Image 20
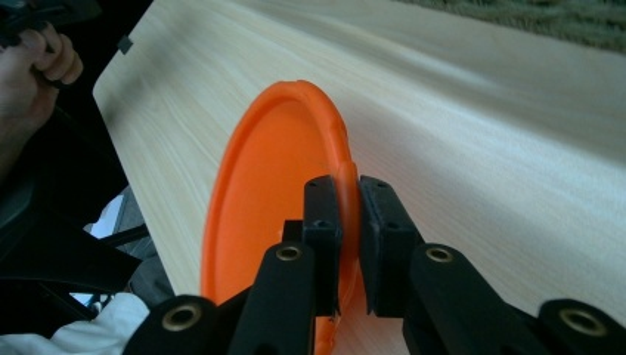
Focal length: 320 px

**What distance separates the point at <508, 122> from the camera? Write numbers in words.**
fifteen centimetres

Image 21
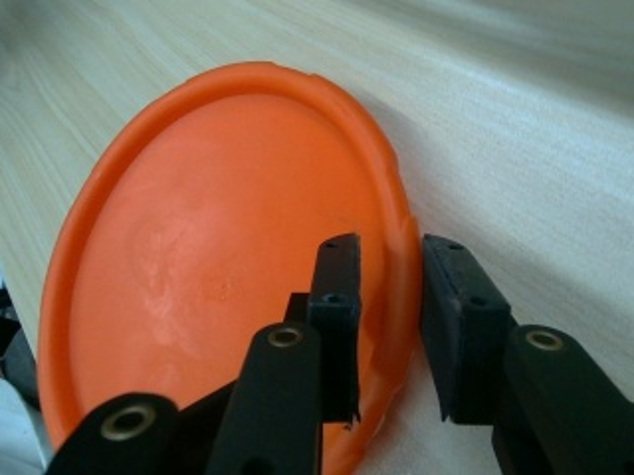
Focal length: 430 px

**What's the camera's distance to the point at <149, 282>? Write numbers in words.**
sixteen centimetres

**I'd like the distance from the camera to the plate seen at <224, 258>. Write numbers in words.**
fifteen centimetres

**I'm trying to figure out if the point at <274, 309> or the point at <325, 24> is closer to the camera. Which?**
the point at <274, 309>

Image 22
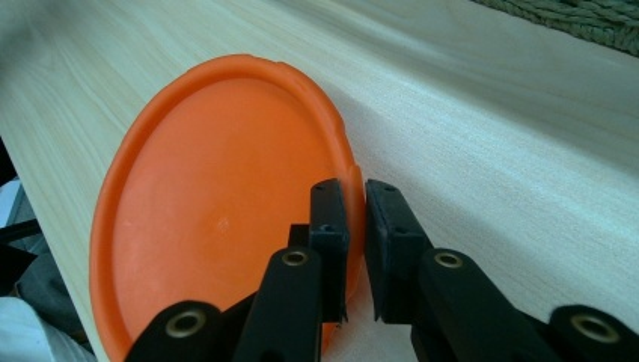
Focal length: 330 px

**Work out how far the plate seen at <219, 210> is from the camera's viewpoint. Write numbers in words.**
fifteen centimetres

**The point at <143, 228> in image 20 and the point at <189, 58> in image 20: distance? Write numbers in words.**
one hundred twenty-three centimetres

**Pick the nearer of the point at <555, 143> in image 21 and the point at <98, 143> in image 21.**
the point at <555, 143> in image 21

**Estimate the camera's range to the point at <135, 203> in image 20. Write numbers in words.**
one hundred sixty-three centimetres

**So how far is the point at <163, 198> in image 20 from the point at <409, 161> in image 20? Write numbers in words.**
twenty-one centimetres

